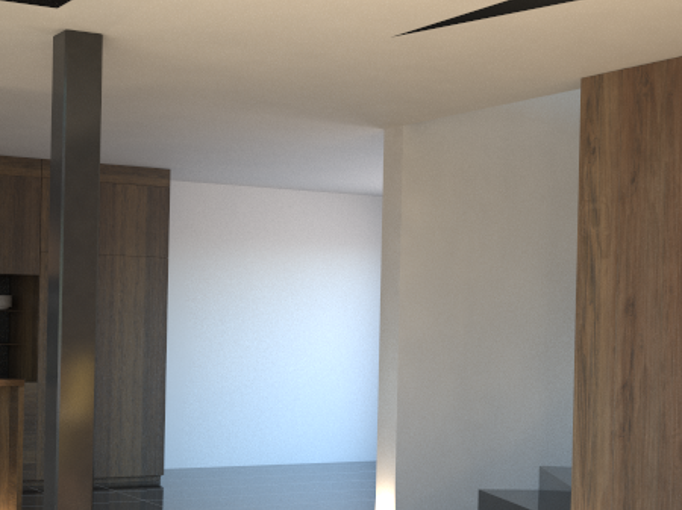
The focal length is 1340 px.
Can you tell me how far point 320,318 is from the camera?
13.3 m

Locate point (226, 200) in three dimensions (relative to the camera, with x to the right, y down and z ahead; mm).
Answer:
(-1093, -517, 12834)

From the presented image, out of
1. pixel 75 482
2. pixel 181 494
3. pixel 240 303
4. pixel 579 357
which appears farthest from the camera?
pixel 240 303

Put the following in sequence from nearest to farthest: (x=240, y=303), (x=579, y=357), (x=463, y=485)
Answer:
(x=579, y=357), (x=463, y=485), (x=240, y=303)

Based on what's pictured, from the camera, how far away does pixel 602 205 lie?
6.81m

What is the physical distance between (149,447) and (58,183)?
5.71 meters

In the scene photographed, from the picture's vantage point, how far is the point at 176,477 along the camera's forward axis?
11756 mm

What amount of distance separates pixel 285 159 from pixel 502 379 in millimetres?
2836

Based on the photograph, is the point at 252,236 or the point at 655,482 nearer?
the point at 655,482

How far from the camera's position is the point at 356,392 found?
13.5 metres

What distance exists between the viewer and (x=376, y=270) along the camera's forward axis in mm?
13674

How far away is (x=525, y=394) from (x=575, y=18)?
3819 millimetres

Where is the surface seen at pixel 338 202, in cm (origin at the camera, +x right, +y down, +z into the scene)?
(-3, -53, 1347)

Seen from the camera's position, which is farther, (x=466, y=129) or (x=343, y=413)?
(x=343, y=413)

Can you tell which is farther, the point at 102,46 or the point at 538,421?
the point at 538,421

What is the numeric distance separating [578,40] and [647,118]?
27.9 inches

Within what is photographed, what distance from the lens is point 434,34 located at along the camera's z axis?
237 inches

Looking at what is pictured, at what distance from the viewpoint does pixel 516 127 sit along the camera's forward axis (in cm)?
905

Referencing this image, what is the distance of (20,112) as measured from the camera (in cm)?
853

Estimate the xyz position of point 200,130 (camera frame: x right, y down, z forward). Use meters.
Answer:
(-0.96, -0.84, 9.21)

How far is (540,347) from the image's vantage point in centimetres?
900

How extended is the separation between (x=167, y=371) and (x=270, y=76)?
585 centimetres

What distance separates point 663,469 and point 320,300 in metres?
7.21
